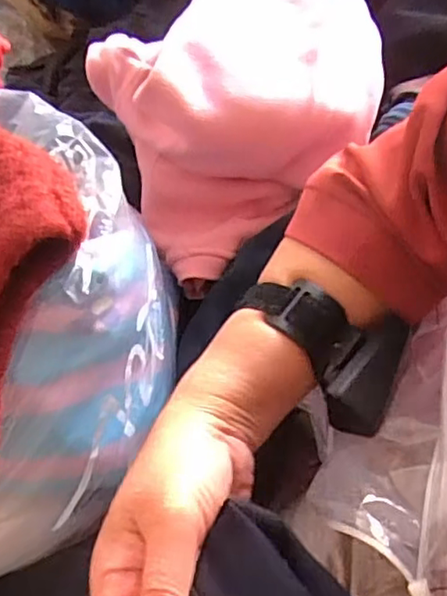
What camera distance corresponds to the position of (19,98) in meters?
0.436

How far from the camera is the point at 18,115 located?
1.414 ft

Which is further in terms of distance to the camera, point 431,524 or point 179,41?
point 179,41

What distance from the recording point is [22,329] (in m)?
0.372

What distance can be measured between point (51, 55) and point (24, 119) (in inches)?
12.34

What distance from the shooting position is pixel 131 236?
1.449 ft

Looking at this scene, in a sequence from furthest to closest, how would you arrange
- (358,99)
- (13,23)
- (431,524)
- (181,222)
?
(13,23), (181,222), (358,99), (431,524)

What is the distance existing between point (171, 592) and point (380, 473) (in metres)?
0.129

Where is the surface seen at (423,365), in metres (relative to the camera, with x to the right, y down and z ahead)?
(0.127, 0.043, 0.385)

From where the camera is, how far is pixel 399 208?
1.086 ft

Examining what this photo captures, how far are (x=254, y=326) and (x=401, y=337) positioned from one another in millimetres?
93

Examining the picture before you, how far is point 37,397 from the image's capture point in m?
0.404

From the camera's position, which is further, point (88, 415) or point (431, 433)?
point (88, 415)

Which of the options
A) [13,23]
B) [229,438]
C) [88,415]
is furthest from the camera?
[13,23]

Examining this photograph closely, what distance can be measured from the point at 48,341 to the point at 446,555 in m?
0.253

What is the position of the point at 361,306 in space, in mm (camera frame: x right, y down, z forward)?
(82, 5, 360)

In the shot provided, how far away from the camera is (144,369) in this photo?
0.406 m

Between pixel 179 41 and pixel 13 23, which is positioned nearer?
pixel 179 41

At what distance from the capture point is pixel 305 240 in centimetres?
36.6

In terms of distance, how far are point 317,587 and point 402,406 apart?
0.156 m

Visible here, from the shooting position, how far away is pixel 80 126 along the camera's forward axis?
0.425 m

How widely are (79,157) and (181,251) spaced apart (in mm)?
127

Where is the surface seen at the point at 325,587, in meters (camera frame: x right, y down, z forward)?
(0.044, 0.123, 0.266)
